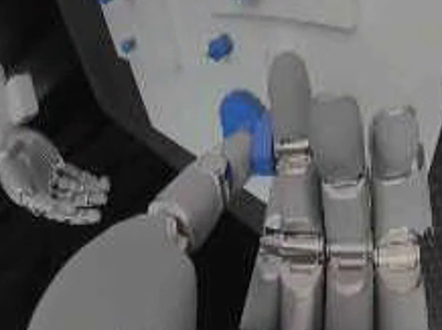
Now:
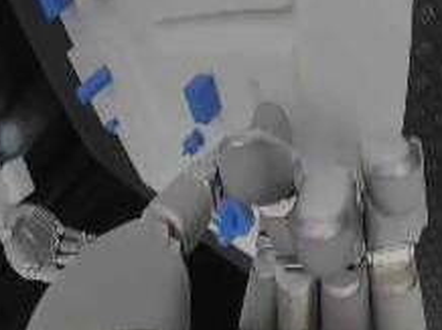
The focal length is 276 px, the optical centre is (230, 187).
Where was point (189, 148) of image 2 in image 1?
[214, 54]
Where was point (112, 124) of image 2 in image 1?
[127, 46]
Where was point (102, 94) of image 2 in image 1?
[121, 0]
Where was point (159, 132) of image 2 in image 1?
[179, 46]
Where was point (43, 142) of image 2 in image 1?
[51, 92]
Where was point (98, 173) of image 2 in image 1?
[103, 130]
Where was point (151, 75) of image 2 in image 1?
out of view
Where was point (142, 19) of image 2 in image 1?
out of view
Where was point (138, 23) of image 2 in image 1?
out of view
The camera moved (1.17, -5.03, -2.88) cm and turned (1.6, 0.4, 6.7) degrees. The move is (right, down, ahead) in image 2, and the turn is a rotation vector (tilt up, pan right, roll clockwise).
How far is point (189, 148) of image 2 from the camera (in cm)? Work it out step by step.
Same point in image 1: (214, 54)
Lens distortion: too large to triangulate
Depth ≈ 22.4 cm
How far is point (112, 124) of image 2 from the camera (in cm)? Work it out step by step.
Same point in image 1: (127, 46)
Lens distortion: too large to triangulate
Depth ≈ 31.7 cm
